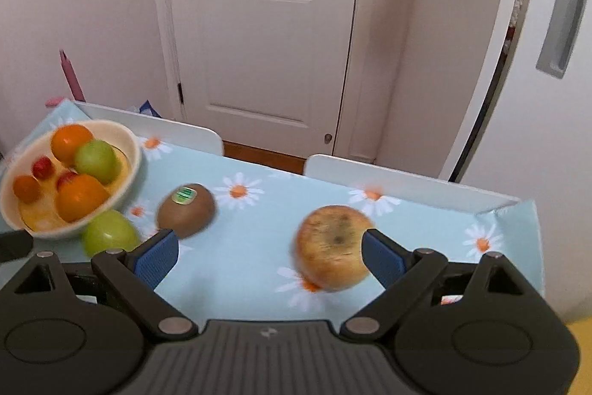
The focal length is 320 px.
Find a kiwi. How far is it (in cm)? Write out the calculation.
Location: (186, 210)
Edge pixels: (168, 194), (203, 230)
Apparent size = √((203 − 168)² + (230 − 194)²) = 50 px
Physical size ≈ 4.9 cm
Distance = focal length × physical size ÷ apparent size = 320 × 4.9 ÷ 50 = 31.4 cm
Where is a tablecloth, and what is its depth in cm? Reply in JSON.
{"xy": [263, 219], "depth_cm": 32.3}
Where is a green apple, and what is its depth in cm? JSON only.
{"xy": [109, 232], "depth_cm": 25.1}
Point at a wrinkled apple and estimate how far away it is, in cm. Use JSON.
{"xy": [331, 246], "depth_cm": 23.7}
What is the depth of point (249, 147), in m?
1.582
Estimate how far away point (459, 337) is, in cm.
4.7
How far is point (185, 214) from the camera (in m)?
0.289
